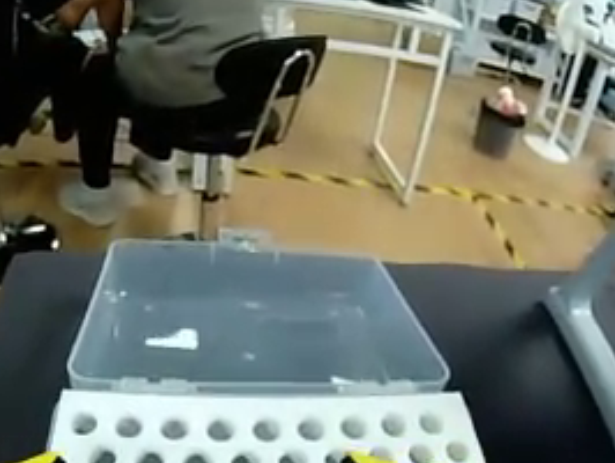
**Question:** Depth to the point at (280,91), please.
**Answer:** Looks like 38 inches.

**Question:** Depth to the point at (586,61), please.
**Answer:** Looks like 130 inches.

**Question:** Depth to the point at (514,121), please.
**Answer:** Looks like 93 inches.

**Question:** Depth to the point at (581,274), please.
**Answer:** Looks like 11 inches.

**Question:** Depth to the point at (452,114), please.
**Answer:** Looks like 117 inches.

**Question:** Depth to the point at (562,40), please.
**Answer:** Looks like 100 inches.

